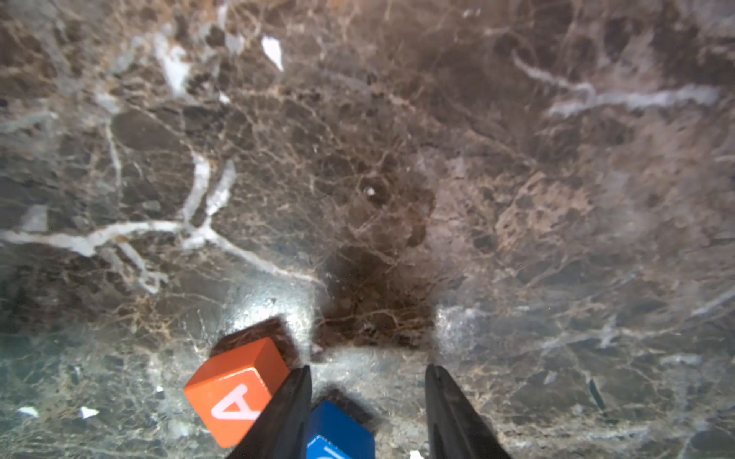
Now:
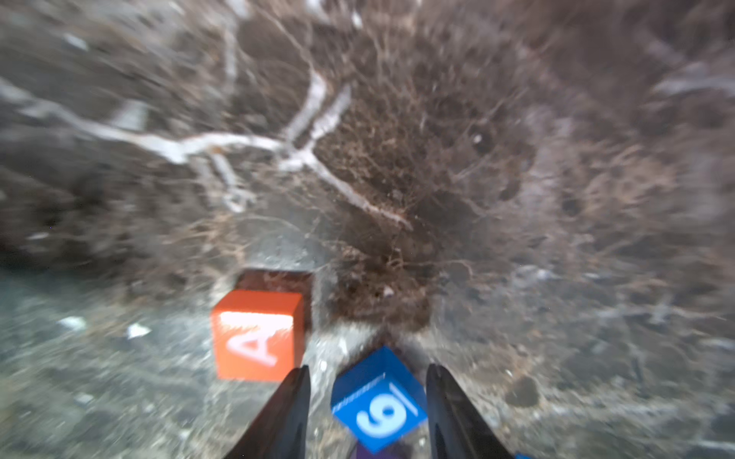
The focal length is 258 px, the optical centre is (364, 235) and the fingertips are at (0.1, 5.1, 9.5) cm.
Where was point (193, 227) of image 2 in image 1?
[116, 311]
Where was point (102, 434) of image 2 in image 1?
out of view
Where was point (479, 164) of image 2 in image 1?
[378, 215]
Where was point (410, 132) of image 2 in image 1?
[301, 196]
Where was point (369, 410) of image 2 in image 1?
out of view
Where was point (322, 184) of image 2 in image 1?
[227, 256]
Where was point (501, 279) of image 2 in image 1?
[428, 323]
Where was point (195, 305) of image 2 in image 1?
[134, 382]
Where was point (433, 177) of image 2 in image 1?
[335, 234]
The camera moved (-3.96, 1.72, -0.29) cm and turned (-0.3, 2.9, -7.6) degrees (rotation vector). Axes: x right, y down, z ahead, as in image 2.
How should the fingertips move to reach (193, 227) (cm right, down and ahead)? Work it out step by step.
Same point in image 1: (116, 311)
Lens distortion: small
Corrected for the turn = (116, 311) rotated by (0.3, -2.9, 7.6) degrees = (82, 277)
Parallax in x = 82 - 193 = -111 px
Pixels from centre = 82 - 364 = -282 px
Depth = (focal length · move right - pixels from centre · move ahead) / parallax = (258 · (-3.96) - (-282) · (-0.29)) / (-111) = (-1021.68 - 81.78) / (-111) = -1103.46 / (-111) = 9.9 cm
Right of the camera = (x - centre x) · depth / focal length = (193 - 364) · 9.9 / 258 = -6.6 cm
Down from the camera = (y - centre y) · depth / focal length = (227 - 235) · 9.9 / 258 = -0.3 cm
Offset = (right, down, depth) - fingertips = (-6.6, -0.3, 9.9) - (0.1, 5.1, 9.5) = (-6.7, -5.4, 0.4) cm
Between the fingers? no
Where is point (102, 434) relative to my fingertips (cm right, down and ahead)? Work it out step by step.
Same point in image 1: out of view, so can't triangulate
Depth by eye ≈ 12.8 cm
Right of the camera ≈ -13.0 cm
Down from the camera ≈ 9.3 cm
Offset = (right, down, depth) - fingertips = (-13.0, 9.3, 12.8) - (0.1, 5.1, 9.5) = (-13.1, 4.2, 3.3) cm
Between the fingers? no
